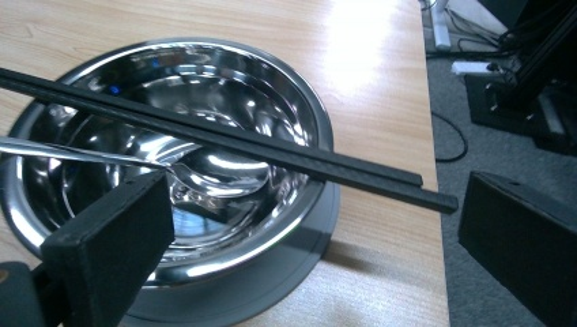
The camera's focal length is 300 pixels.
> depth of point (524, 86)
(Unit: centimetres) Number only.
112.1
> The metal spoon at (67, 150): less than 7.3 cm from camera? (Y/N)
N
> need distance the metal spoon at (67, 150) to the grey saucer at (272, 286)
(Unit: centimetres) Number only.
10.9
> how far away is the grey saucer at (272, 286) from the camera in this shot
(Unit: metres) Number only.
0.140
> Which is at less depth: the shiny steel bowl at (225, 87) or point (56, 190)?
point (56, 190)
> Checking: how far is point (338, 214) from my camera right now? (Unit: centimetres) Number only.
16.9
